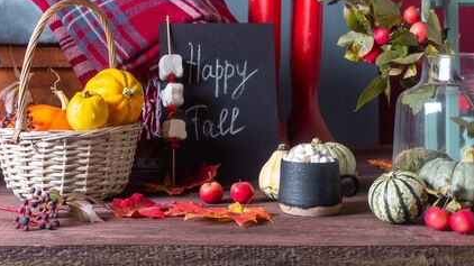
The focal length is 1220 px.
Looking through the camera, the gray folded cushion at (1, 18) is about 84 inches away.
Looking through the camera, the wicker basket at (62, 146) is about 71 inches away.
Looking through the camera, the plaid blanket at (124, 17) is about 84 inches away.
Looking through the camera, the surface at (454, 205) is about 67 inches away.
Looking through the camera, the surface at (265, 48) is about 78 inches away.
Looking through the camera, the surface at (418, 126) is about 74 inches away.
